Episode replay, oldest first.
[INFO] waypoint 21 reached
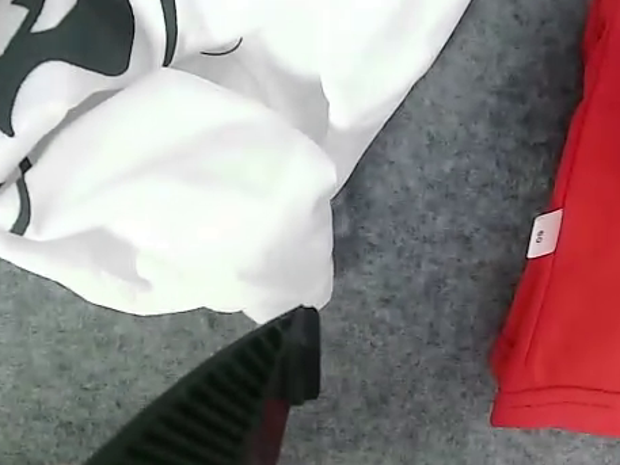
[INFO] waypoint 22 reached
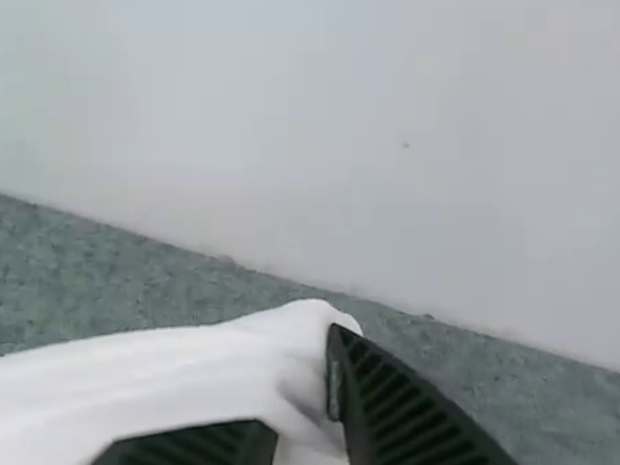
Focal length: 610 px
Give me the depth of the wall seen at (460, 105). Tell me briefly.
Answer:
Close to 12.5 inches.
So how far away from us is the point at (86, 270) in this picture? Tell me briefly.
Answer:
It's 14.9 inches away.
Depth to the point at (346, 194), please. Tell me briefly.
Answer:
It's about 14.6 inches away.
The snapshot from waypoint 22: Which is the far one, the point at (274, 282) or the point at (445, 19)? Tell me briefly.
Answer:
The point at (274, 282) is the more distant one.
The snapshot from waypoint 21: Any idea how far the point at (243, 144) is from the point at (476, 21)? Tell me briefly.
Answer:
That's roughly 3.9 inches.
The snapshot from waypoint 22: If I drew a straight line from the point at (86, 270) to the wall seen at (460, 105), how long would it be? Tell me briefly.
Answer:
The distance is about 9.4 inches.
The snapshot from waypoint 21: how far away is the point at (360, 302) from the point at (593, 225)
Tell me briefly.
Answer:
Best guess: 3.6 inches.
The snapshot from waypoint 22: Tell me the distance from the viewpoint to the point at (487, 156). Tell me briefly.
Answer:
Somewhere near 13.3 inches.
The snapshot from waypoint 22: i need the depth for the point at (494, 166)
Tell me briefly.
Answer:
Its depth is about 13.4 inches.
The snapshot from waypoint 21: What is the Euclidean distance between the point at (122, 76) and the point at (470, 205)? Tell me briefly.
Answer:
5.1 inches
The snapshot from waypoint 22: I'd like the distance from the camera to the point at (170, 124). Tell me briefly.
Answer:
Roughly 13.9 inches from the viewpoint.
